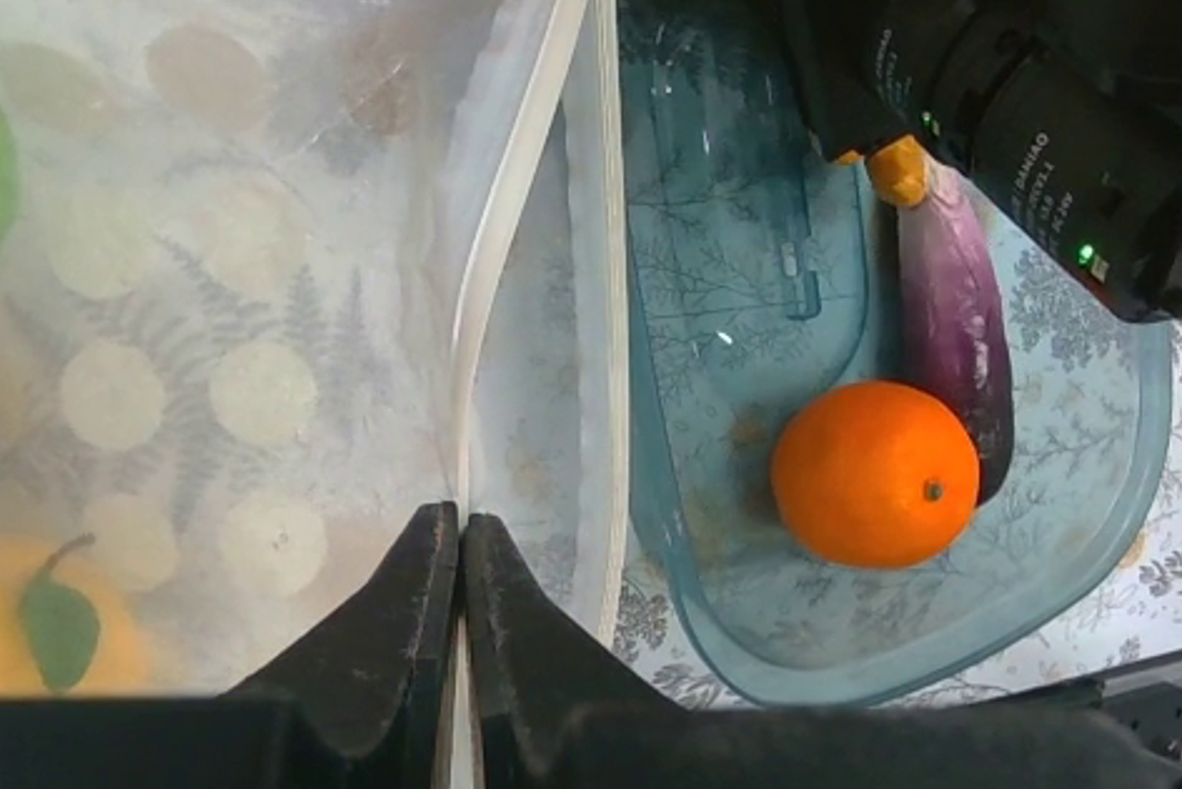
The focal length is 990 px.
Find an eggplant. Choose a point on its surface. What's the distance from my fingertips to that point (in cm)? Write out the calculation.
Where the fingertips would meet: at (459, 533), depth ≈ 14.9 cm
Eggplant: at (952, 324), depth ≈ 40.6 cm
Forward = object depth - fingertip depth = 40.6 - 14.9 = 25.7 cm
Right of the fingertips ≈ 20.3 cm
Down from the fingertips ≈ -5.6 cm
Distance = √(forward² + right² + down²) = √(25.7² + 20.3² + (-5.6)²) = 33.2 cm
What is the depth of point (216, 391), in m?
0.31
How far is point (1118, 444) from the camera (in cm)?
51.7
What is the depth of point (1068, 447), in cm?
50.0
